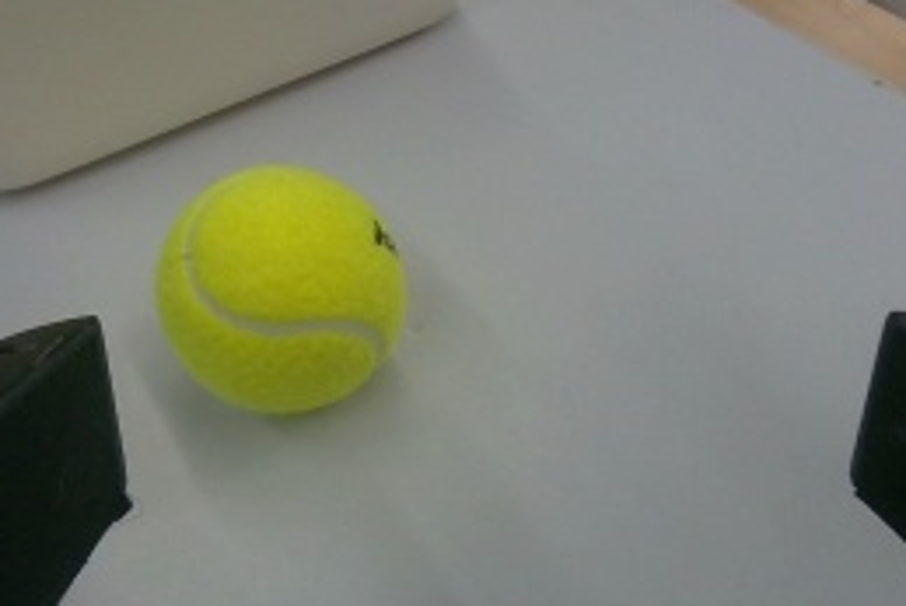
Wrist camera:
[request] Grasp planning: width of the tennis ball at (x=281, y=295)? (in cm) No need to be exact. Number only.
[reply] 6
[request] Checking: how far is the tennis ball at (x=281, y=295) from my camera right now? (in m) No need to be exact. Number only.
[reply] 0.18
